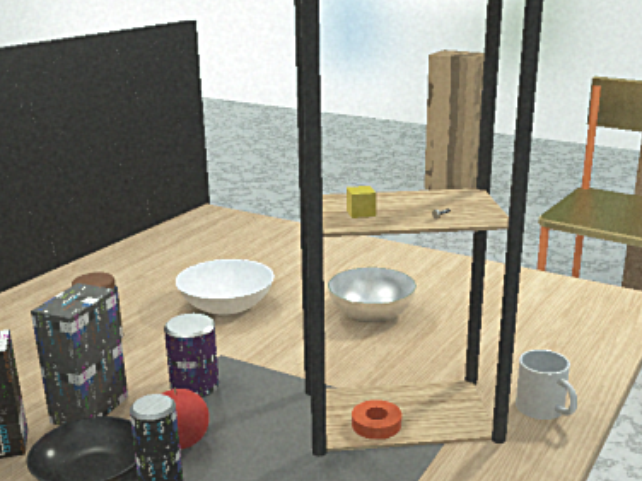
The estimated distance from the point at (116, 391) to the bowl at (371, 290) is 20.7 inches.
In the comparison between the bowl at (371, 290) and the point at (193, 84), the closer to the camera is the bowl at (371, 290).
The straight-line distance between the point at (531, 353) and the point at (202, 415) is 19.0 inches.
The estimated distance from the point at (193, 84) to the point at (547, 377) is 46.5 inches.
